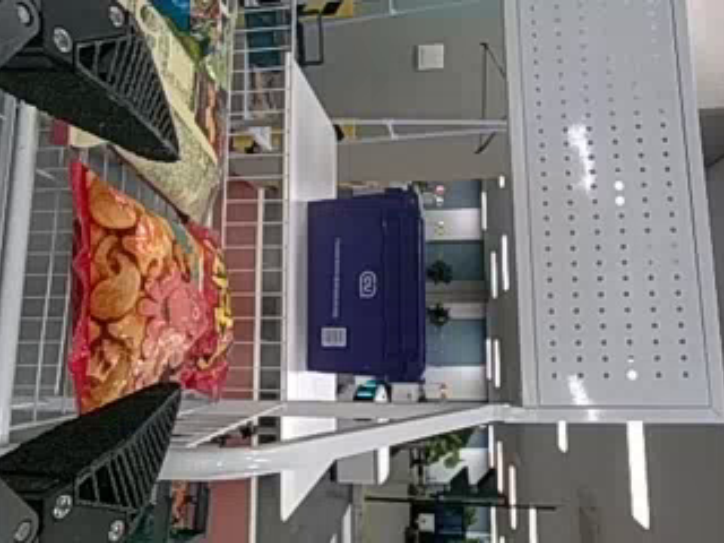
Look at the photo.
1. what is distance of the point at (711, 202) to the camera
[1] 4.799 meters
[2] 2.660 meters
[2]
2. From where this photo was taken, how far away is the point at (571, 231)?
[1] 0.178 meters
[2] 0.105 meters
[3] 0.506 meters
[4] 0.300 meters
[3]
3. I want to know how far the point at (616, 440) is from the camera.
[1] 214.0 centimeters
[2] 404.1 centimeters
[2]
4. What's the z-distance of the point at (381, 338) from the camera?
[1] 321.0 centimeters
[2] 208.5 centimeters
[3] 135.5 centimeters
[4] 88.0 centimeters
[3]
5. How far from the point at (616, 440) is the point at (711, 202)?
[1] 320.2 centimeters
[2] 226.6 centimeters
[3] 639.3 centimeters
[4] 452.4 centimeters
[2]
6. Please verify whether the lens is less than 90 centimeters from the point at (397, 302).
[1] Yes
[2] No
[2]
